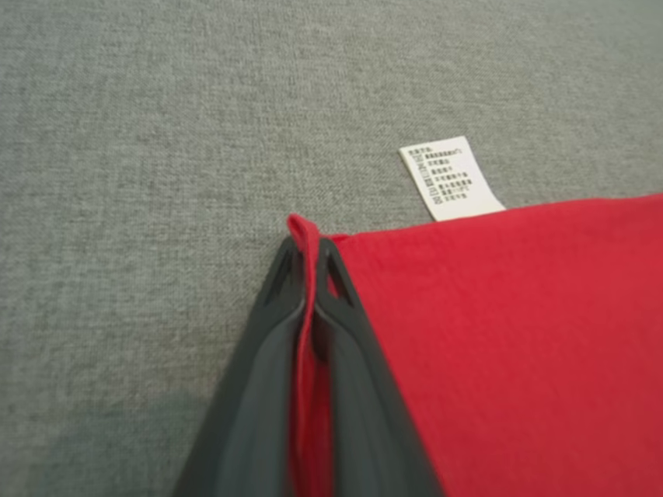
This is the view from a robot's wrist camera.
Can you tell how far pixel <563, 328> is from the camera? Approx. 10.6 centimeters
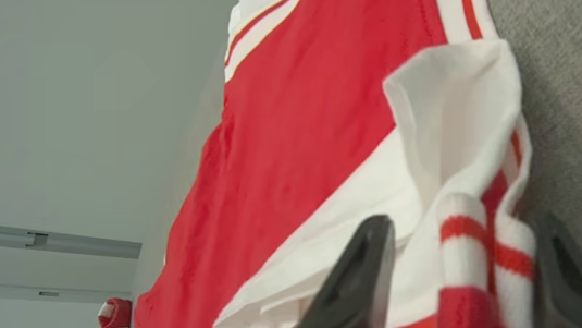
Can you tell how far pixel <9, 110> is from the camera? Approx. 88.8 centimeters
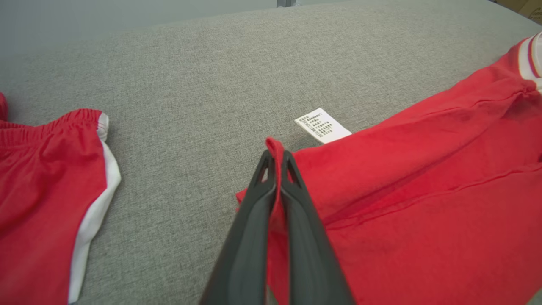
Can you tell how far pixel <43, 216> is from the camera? Approx. 11.4 centimeters
